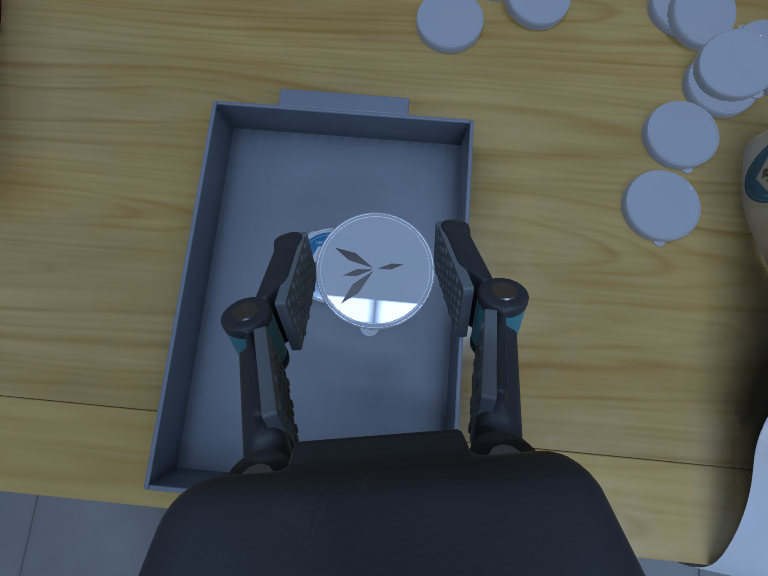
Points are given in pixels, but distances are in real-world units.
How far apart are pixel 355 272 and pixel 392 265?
0.67 inches

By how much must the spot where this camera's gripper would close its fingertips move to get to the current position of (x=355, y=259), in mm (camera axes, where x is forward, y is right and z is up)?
(13, -9, 4)

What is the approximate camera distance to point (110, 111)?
0.260m

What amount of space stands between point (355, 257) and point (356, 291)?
16mm

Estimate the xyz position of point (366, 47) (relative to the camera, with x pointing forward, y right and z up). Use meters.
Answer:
(0.267, -0.014, 0.194)

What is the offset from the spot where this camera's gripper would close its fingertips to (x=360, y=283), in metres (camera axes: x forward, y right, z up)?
(0.011, -0.007, -0.007)

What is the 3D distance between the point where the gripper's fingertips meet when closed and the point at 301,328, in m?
0.038

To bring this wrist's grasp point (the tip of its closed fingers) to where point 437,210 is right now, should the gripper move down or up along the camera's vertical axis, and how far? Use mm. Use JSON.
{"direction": "up", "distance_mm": 48}

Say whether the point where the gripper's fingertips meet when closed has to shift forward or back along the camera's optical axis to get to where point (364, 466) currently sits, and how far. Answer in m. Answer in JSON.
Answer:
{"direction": "back", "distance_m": 0.081}

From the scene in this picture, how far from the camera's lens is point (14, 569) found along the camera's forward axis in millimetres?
889

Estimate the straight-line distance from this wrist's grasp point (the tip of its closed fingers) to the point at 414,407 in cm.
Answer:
12.6

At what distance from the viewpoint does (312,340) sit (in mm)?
229

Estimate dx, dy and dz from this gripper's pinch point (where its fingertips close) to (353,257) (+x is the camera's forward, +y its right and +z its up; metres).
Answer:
(0.013, -0.010, 0.005)

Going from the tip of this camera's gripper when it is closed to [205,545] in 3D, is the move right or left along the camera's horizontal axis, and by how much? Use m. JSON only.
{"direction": "left", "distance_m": 0.021}

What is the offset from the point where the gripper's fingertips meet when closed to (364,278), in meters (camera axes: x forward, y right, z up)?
(0.012, -0.005, -0.004)

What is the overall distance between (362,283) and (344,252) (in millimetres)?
16

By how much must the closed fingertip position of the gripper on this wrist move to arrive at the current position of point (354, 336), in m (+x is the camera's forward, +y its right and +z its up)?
(0.093, -0.017, -0.042)

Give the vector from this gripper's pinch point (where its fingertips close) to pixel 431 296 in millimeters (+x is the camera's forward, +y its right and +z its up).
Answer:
(97, 38, -15)

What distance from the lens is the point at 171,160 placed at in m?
0.253

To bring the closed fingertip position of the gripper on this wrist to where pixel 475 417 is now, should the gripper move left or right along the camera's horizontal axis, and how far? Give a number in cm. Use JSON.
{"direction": "right", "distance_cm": 2.7}
